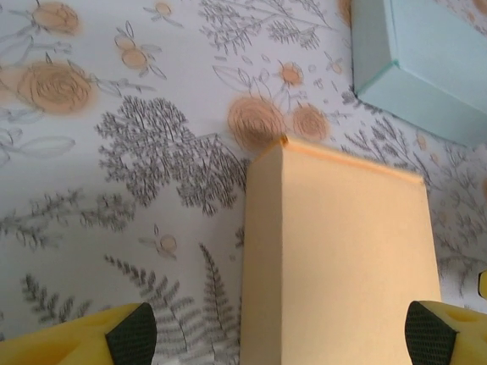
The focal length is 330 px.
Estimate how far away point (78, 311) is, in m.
0.134
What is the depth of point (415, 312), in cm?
8.7
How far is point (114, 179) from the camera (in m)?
0.156
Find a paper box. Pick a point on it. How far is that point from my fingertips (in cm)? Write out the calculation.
Where the fingertips would meet: at (280, 317), depth ~ 9.4 cm
Paper box: at (340, 251), depth ~ 15.6 cm
Forward = object depth - fingertip depth = 15.6 - 9.4 = 6.2 cm
Right of the fingertips ~ 2.9 cm
Down from the fingertips ~ -0.9 cm
Straight-line distance = sqrt(forward**2 + right**2 + down**2) = sqrt(6.2**2 + 2.9**2 + (-0.9)**2) = 6.9 cm
